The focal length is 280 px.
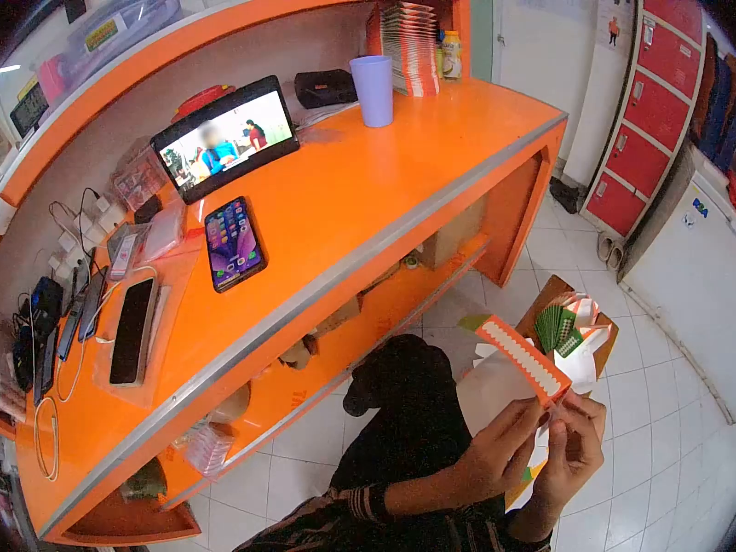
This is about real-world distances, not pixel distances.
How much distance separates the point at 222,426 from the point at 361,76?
3.539 ft

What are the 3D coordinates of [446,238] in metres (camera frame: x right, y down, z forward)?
(0.304, -0.145, 1.057)

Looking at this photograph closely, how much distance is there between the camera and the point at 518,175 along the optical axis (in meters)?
0.938

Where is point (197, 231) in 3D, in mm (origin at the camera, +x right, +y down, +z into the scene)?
(-276, -74, 394)

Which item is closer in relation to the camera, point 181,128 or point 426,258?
point 181,128

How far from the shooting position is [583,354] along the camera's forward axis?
1.767ft

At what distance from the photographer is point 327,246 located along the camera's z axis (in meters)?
0.484

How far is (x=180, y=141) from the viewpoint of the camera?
14.68 inches

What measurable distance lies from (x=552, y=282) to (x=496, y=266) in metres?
0.459

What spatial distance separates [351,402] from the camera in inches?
29.13

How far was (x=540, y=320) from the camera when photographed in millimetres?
615

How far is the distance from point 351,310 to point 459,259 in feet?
1.591

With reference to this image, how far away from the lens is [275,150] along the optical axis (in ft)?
1.569

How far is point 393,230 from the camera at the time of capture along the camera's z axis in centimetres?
34.6

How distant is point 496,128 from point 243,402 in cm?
148.6

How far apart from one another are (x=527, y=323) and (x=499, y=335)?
427 mm

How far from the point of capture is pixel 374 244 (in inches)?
13.14

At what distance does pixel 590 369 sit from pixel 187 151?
3.307 ft

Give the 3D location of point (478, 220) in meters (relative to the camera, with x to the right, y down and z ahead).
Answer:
(0.438, -0.225, 1.055)
